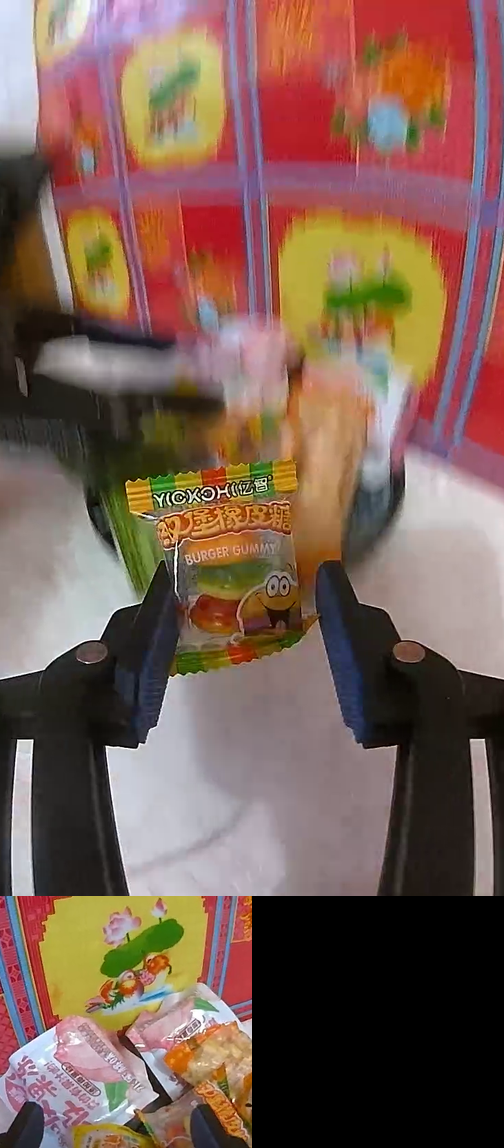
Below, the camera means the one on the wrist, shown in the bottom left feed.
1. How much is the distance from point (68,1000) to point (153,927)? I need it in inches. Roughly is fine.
3 inches
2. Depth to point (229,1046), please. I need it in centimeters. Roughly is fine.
16 centimeters
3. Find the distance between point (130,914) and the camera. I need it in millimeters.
163 millimeters
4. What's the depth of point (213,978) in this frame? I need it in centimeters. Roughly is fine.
22 centimeters
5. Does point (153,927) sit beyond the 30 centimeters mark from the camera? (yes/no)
no
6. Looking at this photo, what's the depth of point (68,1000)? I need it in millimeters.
181 millimeters
